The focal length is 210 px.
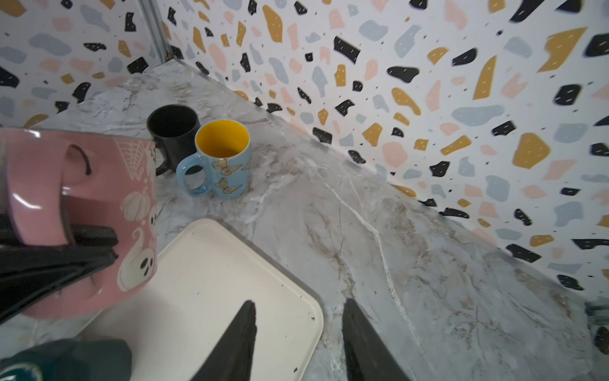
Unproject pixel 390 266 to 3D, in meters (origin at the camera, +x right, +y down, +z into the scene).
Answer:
(0.169, 0.137, 0.399)

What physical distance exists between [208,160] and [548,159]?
1.743 ft

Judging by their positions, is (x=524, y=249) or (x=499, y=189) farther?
(x=524, y=249)

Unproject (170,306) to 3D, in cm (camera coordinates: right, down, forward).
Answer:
(-18.8, 16.1, 31.2)

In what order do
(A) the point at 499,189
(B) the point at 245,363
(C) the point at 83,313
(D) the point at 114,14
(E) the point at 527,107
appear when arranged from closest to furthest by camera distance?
(B) the point at 245,363 < (C) the point at 83,313 < (E) the point at 527,107 < (A) the point at 499,189 < (D) the point at 114,14

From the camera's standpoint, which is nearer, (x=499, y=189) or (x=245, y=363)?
(x=245, y=363)

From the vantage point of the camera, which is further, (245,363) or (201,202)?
(201,202)

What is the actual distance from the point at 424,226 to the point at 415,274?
110mm

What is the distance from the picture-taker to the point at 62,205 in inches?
4.36

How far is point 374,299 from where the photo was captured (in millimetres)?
365

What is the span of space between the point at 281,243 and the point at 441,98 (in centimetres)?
36.3

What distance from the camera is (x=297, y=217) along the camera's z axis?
42.0 centimetres

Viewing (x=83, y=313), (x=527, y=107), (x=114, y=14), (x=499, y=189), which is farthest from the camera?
(x=114, y=14)

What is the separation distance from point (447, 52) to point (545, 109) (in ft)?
0.507

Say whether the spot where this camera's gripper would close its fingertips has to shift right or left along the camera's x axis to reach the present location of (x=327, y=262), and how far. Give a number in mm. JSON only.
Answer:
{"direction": "right", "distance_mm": 51}

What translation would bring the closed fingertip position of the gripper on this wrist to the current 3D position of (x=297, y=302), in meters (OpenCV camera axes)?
(-0.001, 0.119, 0.246)

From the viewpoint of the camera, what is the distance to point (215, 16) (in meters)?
0.487

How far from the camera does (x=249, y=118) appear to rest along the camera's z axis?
1.779 ft

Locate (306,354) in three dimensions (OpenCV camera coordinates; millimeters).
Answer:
(10, 222, 307)

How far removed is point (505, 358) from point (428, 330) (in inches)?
5.16

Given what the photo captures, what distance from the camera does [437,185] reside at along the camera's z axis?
467mm

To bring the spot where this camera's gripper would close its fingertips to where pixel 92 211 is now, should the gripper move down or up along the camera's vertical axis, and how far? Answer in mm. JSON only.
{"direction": "up", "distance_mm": 36}

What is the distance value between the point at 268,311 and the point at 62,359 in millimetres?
217

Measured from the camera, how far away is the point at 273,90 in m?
0.539

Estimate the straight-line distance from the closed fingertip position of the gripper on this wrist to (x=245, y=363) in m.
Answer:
0.026

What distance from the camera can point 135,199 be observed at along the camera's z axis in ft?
0.532

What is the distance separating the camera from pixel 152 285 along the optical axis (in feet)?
1.056
